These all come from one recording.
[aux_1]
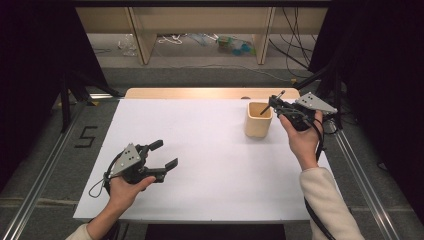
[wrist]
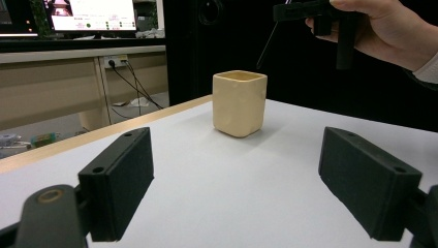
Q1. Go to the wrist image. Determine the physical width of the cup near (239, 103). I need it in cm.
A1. It's about 9.8 cm across.

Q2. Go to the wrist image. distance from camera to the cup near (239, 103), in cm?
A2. The depth is 38.9 cm.

